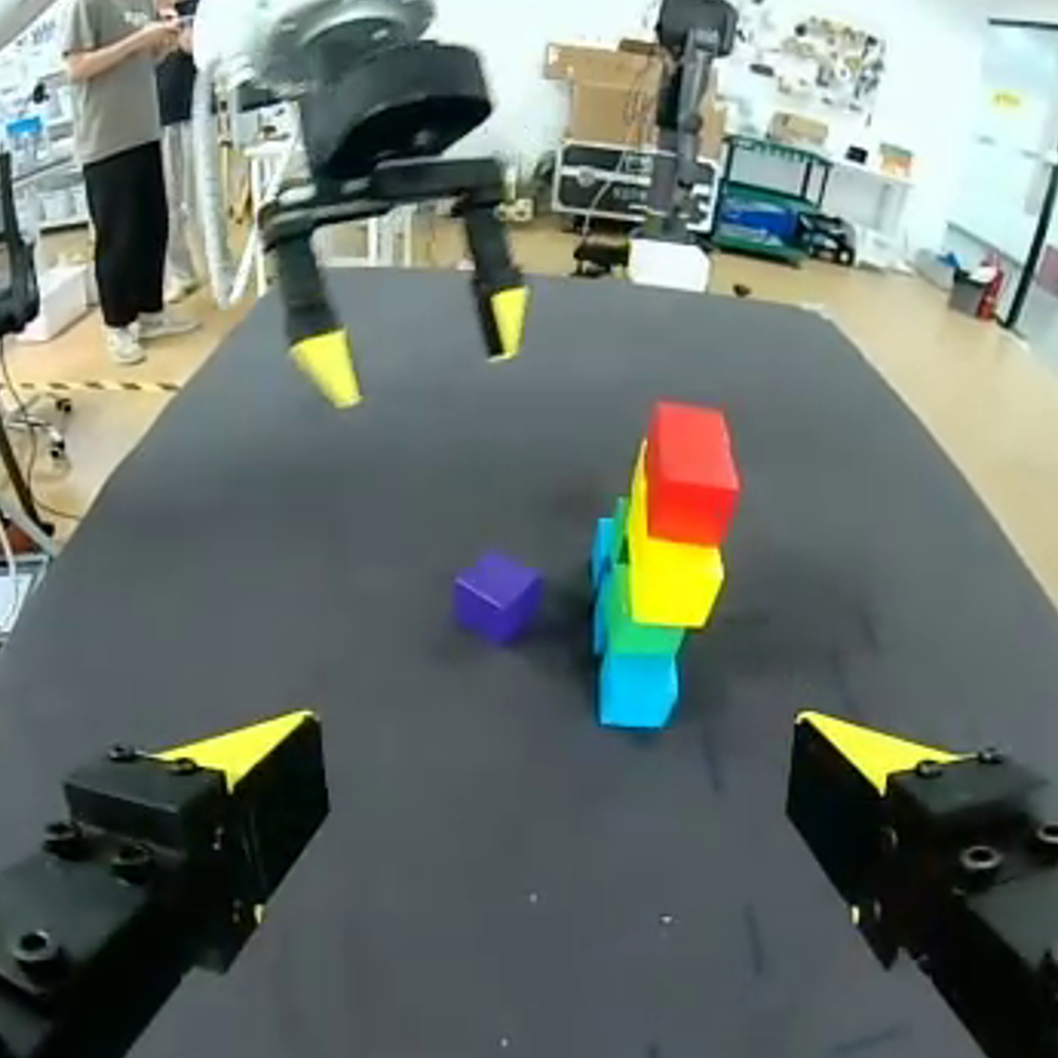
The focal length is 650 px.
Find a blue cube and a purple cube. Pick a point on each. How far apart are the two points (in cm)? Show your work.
Blue cube: pixel (639, 685), depth: about 27.6 cm
Purple cube: pixel (495, 596), depth: about 30.1 cm
Difference in the image plane: about 7.5 cm
Depth difference = 30.1 - 27.6 = 2.5 cm
Total distance = sqrt(difference in the image plane^2 + depth difference^2) = sqrt(7.5^2 + 2.5^2) = 7.9 cm
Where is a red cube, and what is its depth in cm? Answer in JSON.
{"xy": [688, 470], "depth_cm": 24.3}
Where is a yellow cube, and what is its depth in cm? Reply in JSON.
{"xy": [673, 578], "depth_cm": 24.8}
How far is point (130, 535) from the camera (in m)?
0.333
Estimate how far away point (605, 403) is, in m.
0.522
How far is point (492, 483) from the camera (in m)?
0.421
